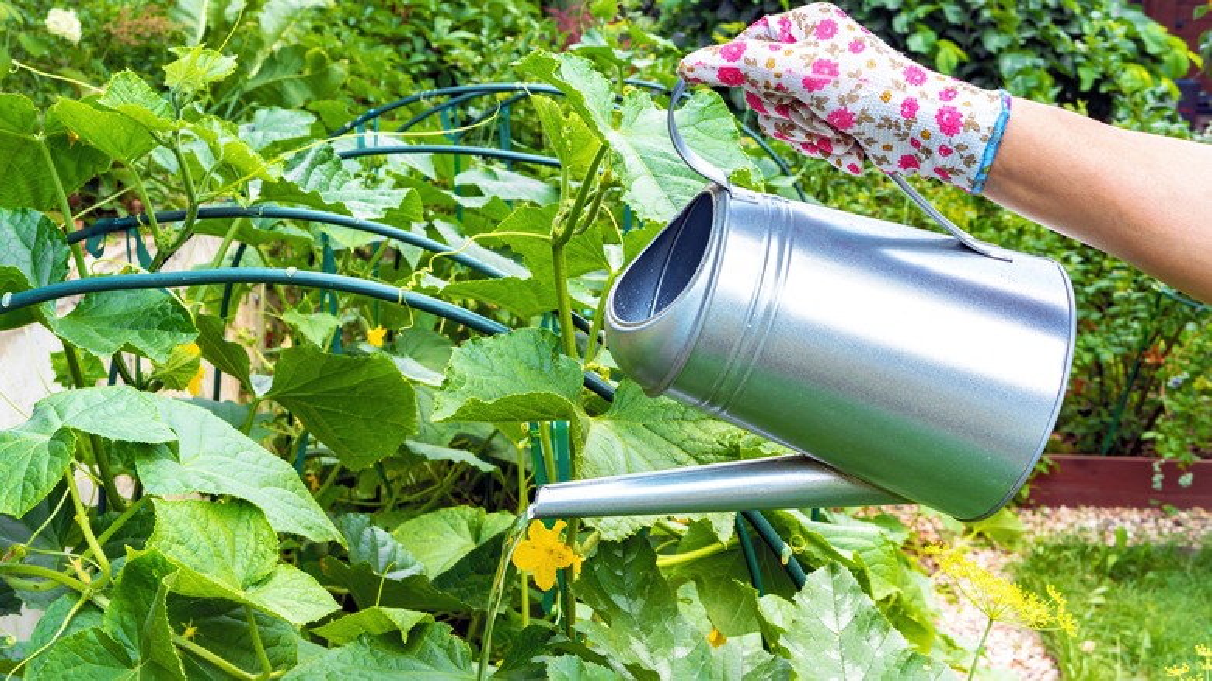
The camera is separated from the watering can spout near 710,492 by 1.24 meters.
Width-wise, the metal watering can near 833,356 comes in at 0.18 meters.
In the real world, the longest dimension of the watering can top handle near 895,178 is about 0.23 meters.
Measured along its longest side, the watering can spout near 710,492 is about 0.23 meters.
